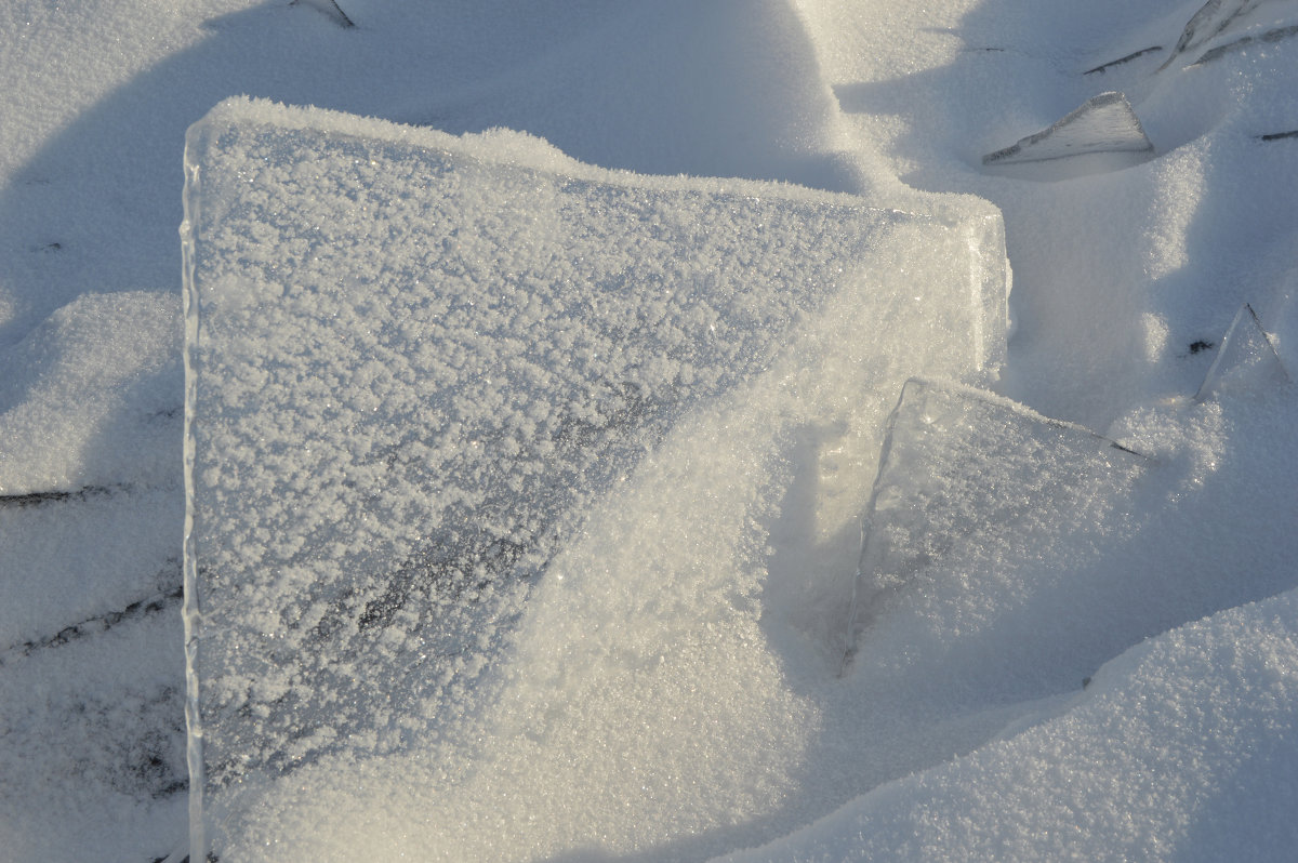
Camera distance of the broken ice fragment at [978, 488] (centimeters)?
It's roughly 54.2 centimeters from the lens.

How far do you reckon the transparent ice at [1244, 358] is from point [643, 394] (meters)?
About 0.300 meters apart.

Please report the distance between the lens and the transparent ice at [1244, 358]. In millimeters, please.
Around 555 millimeters.

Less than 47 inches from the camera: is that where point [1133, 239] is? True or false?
True

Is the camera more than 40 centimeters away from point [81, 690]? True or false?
True

